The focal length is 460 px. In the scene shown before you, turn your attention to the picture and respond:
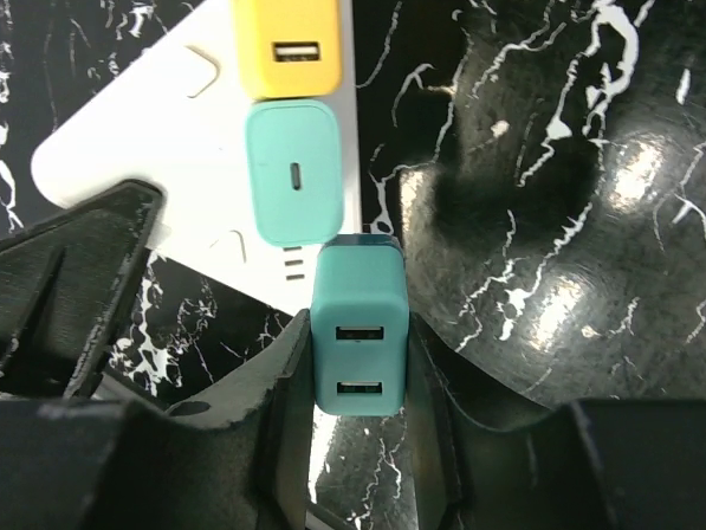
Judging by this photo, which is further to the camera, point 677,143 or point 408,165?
point 408,165

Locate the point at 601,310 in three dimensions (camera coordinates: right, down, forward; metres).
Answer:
(0.099, 0.018, 0.182)

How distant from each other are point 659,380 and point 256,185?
0.172 metres

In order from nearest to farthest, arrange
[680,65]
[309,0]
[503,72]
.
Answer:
1. [309,0]
2. [680,65]
3. [503,72]

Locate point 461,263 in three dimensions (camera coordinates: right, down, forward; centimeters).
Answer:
(4.7, -0.1, 20.1)

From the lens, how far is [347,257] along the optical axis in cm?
13.7

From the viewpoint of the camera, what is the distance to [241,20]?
0.123 m

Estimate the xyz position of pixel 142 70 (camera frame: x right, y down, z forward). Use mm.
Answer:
(-70, -65, 155)

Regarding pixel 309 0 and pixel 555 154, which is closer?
pixel 309 0

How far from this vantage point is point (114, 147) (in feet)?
0.531

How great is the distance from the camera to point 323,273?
0.133 m

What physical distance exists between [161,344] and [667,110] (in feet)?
1.003

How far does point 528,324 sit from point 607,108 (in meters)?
0.091

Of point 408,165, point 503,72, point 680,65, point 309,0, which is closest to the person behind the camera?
point 309,0

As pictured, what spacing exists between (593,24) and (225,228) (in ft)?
0.485

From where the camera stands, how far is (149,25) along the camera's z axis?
0.229 meters

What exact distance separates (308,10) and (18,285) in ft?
0.429

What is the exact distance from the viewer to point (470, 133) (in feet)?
0.593

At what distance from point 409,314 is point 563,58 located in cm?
10.8

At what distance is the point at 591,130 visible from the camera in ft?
0.531

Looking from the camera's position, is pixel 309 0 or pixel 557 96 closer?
pixel 309 0

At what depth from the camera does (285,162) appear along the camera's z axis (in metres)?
0.134

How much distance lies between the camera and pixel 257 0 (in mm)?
116
